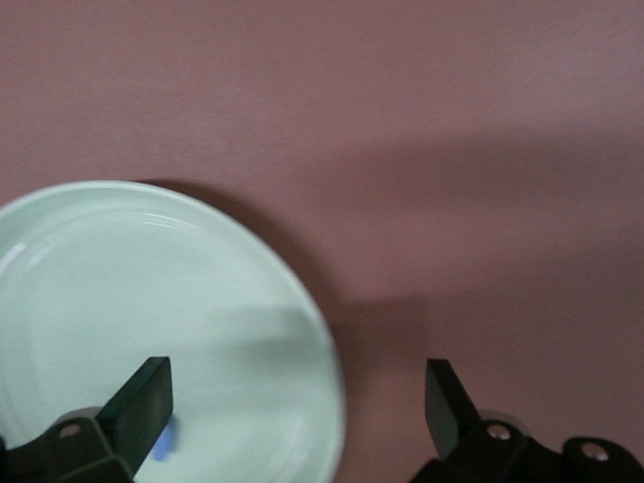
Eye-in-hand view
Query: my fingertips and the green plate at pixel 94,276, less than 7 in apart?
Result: Yes.
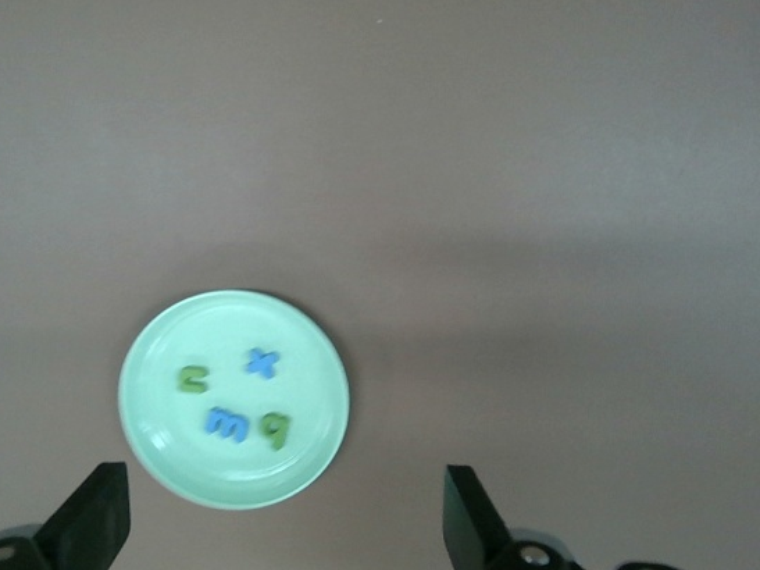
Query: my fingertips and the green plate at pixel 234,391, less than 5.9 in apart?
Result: No.
